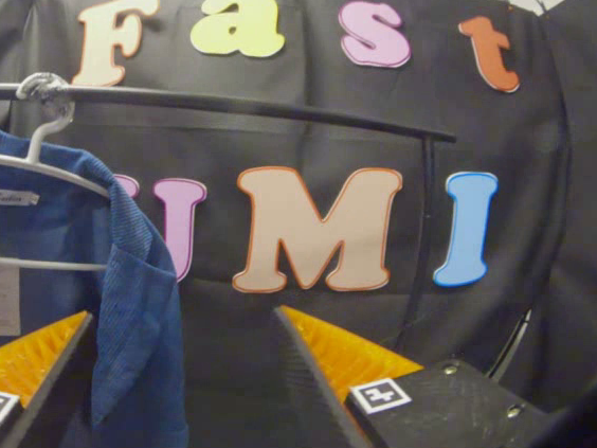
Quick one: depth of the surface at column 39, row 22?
64.5 cm.
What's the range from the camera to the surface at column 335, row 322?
75.9 cm.
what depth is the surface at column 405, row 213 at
74.2 cm.
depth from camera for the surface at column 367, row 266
74.6 cm.
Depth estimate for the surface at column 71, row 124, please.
67.7 cm.
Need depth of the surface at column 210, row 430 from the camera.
74.8 cm.
